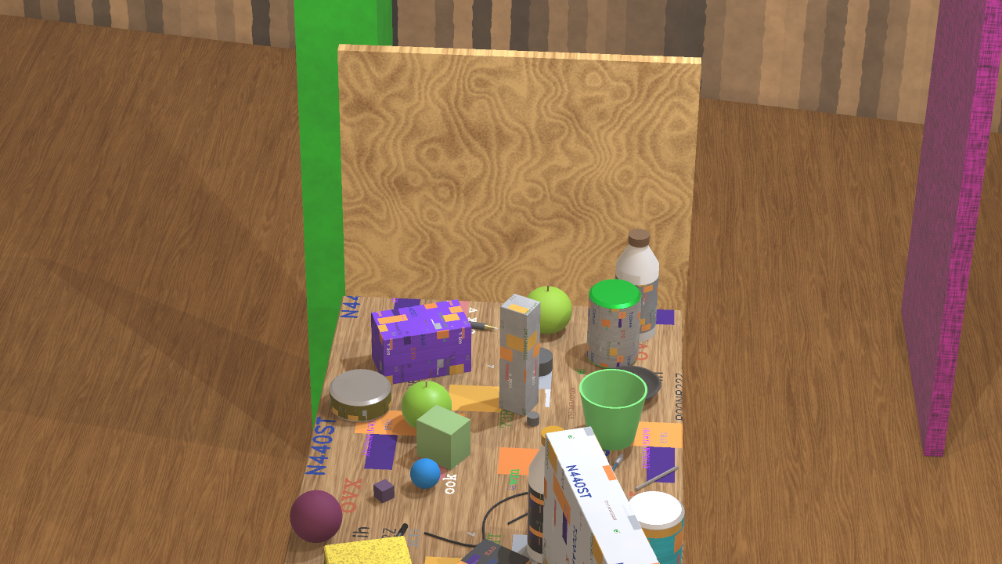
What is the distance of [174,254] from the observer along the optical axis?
16.939 ft

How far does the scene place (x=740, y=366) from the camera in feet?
15.785

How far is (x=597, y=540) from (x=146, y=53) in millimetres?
3693

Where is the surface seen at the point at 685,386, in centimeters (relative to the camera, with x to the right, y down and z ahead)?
(38.6, 21.9, 474.7)

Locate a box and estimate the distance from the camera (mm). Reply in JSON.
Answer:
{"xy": [421, 341], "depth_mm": 3163}

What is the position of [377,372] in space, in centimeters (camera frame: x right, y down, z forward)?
(-17.1, 12.5, 315.1)

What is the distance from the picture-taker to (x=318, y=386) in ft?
14.469

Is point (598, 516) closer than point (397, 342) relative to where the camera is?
Yes

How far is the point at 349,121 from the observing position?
333.5cm

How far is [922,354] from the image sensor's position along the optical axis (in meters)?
4.625

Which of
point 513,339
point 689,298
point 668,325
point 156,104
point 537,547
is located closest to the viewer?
point 537,547

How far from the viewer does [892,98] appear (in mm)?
5696

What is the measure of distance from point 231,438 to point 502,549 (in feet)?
5.996

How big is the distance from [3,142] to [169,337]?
3.245ft

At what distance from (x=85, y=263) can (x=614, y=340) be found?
7.306 feet

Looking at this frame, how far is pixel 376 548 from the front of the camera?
284.1 cm

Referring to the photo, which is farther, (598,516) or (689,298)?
(689,298)

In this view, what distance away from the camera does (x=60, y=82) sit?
19.209 feet
